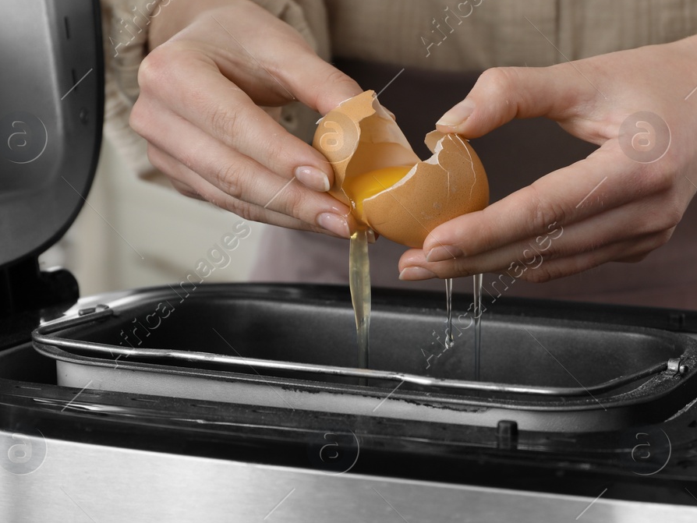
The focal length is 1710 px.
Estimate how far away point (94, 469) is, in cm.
48.4
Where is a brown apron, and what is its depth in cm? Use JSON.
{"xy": [514, 172], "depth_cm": 73.6}
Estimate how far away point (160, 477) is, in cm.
47.9
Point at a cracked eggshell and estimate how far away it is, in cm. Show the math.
Pixel: (413, 192)
Edges: (320, 122), (470, 212)
Apparent size = √((470 − 320)² + (212 − 122)²) = 175 px
Real size ≈ 5.6 cm
Depth = focal length × real size / apparent size = 1710 × 5.6 / 175 = 54.7 cm
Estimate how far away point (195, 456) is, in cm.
47.6
